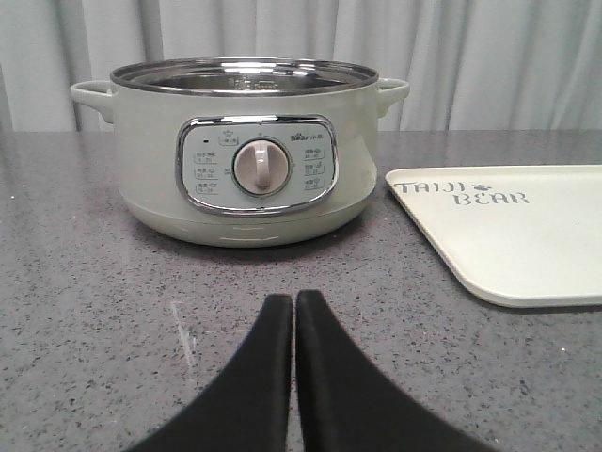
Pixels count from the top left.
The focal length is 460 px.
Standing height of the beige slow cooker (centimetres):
13.4
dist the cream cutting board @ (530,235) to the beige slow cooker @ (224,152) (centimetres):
27.9
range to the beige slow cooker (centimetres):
32.6
